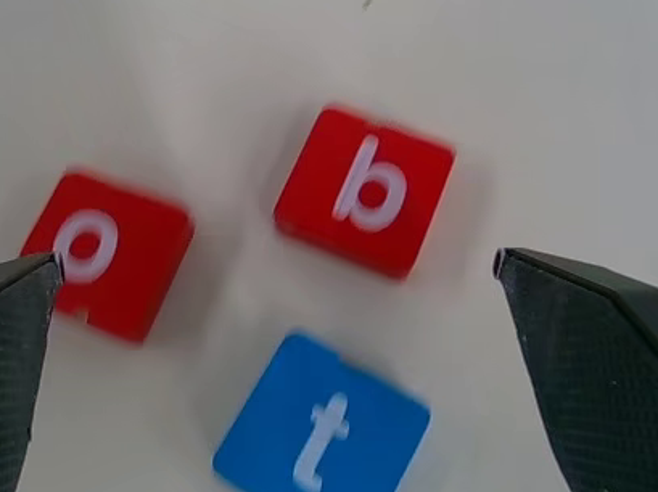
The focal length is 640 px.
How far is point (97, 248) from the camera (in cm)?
13.9
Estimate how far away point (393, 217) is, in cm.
13.9
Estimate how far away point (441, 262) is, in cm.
14.3
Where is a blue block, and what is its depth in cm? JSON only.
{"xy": [320, 442], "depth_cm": 12.3}
